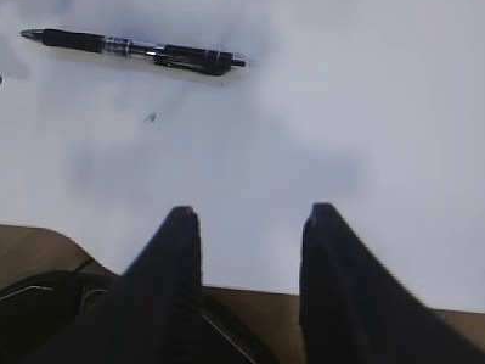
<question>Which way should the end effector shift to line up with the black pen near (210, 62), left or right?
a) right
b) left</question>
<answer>b</answer>
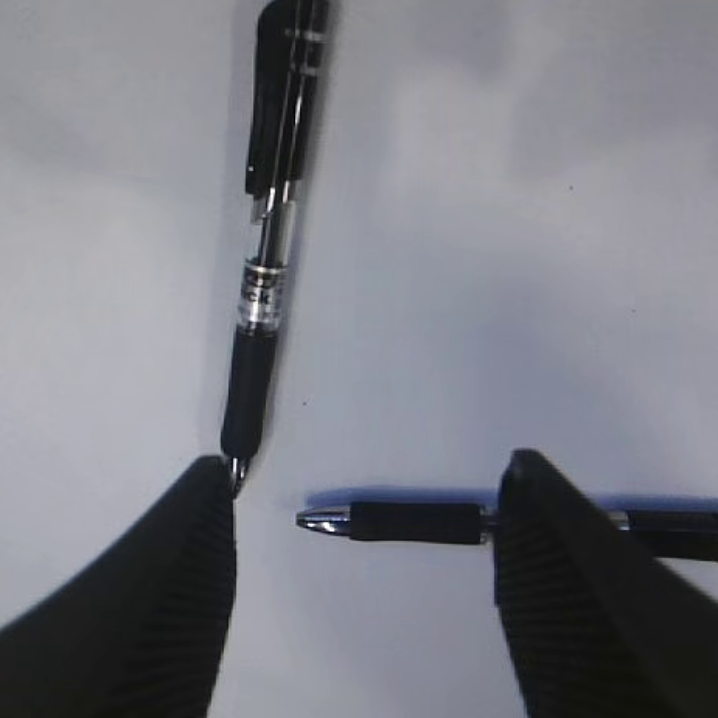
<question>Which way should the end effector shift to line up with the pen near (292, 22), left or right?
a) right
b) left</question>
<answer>b</answer>
